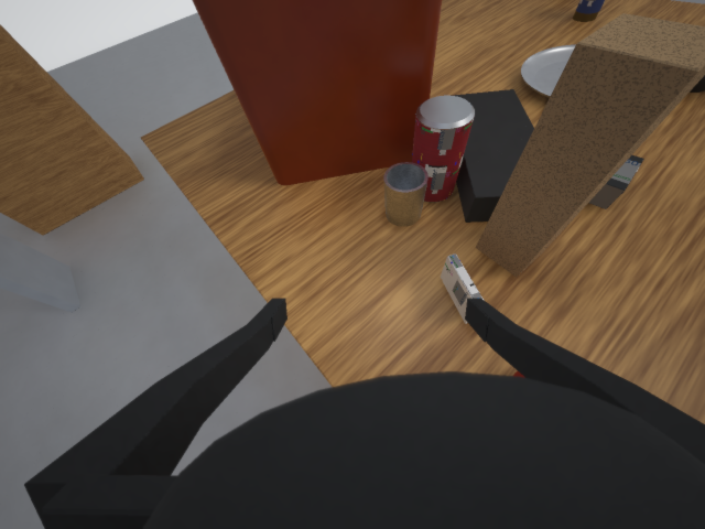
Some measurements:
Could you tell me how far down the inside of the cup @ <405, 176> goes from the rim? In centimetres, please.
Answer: 6.1cm.
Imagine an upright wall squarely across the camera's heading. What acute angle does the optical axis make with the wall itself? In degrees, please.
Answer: 32°.
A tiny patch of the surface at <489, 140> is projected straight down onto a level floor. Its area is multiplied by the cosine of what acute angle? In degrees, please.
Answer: 0°.
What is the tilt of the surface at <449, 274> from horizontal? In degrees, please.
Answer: 90°.
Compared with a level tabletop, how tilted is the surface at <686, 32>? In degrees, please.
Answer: 0°.
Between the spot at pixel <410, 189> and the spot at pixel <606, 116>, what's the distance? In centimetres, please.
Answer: 22.2cm.
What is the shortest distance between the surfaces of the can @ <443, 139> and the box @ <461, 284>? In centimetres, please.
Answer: 12.0cm.
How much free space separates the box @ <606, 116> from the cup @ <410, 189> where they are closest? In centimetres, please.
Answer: 8.4cm.
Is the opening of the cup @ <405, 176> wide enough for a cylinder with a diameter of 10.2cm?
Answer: No.
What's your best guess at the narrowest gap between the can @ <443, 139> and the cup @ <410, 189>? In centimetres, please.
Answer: 0.5cm.
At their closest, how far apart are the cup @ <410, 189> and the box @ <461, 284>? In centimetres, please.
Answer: 8.8cm.
